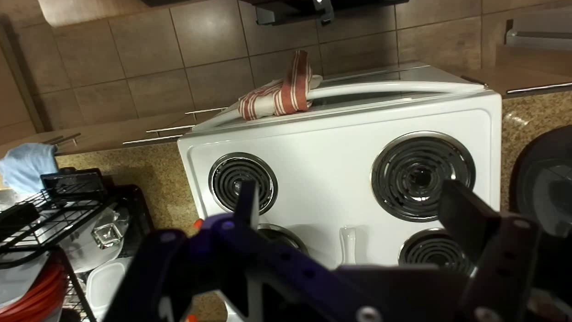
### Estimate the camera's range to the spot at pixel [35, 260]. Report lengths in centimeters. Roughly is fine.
73 centimeters

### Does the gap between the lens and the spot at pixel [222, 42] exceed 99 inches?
No

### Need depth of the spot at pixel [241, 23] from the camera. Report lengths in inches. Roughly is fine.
62 inches

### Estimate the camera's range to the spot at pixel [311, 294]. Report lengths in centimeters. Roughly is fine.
8 centimeters

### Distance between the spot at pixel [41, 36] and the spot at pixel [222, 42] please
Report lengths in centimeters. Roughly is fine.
97 centimeters

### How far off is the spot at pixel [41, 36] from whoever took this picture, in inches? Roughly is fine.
69 inches

